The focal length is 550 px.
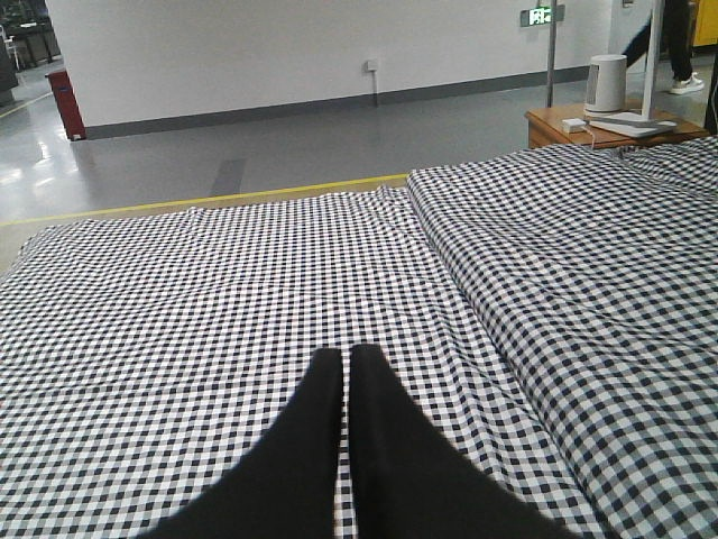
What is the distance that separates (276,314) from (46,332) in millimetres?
427

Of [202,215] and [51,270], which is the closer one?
[51,270]

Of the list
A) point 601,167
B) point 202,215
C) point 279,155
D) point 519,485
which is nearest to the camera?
point 519,485

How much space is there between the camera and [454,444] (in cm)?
67.6

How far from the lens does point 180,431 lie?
0.748 metres

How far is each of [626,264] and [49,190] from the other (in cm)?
367.7

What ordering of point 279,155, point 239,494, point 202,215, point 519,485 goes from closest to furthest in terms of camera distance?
point 239,494 → point 519,485 → point 202,215 → point 279,155

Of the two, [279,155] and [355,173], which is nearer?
[355,173]

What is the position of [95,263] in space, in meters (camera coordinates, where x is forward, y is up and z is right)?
(1.272, -0.041, -0.574)

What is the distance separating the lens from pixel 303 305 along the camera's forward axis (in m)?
1.000

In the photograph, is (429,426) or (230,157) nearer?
(429,426)

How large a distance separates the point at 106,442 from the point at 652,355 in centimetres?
70.0

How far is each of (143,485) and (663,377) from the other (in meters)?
0.617

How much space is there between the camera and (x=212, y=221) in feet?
4.671

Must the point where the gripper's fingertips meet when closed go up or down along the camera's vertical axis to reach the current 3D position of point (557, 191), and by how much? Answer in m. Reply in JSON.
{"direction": "up", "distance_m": 0.142}

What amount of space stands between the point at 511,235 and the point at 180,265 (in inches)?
27.32

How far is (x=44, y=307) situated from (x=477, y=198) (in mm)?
919

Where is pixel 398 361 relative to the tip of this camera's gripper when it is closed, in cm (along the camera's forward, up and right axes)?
(71.2, -14.3, 7.7)

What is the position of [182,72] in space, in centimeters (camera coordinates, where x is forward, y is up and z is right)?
(455.2, 141.2, -134.9)

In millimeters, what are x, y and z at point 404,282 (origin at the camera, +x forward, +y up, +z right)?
(1033, -69, 106)

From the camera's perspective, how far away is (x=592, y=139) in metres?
1.666

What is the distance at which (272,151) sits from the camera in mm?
3866

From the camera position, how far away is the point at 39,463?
72.6cm

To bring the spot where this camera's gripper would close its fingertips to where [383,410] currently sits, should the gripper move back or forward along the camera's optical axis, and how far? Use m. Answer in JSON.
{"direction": "back", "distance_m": 0.031}

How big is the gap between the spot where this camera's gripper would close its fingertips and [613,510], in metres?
0.535

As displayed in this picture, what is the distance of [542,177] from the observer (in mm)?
1221

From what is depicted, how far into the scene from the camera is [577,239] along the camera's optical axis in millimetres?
968
